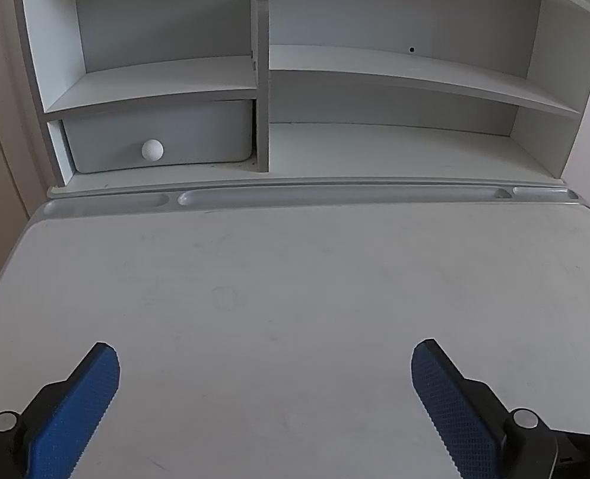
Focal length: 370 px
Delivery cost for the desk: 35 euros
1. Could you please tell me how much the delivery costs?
35 euros
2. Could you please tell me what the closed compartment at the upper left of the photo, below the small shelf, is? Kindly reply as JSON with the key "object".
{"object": "drawer"}
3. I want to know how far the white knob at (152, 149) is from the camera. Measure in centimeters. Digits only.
38.2
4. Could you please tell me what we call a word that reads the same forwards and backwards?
A palindrome
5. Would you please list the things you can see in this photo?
The photo shows a white desk with a shelf unit and a small drawer at the back, and two blue and black gripper fingers in front.
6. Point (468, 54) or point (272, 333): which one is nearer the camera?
point (272, 333)
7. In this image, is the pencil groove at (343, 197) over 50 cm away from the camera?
nope
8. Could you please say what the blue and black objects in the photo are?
They are the two fingers of a gripper.
